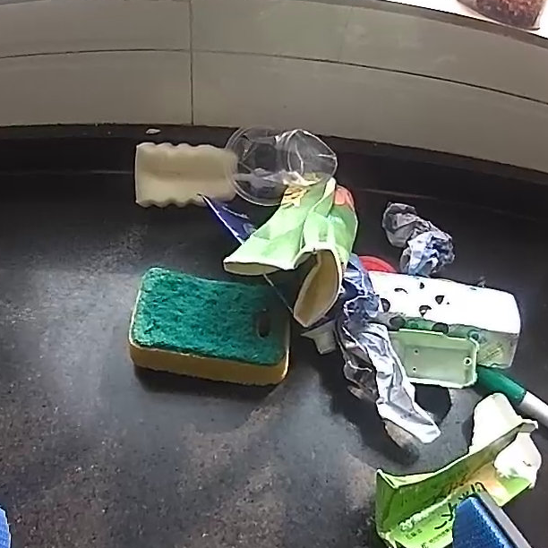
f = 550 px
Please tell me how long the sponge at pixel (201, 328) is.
Approx. 4.0 inches.
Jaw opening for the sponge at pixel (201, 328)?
Approx. 2.6 inches.
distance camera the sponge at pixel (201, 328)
Approx. 13.9 inches.
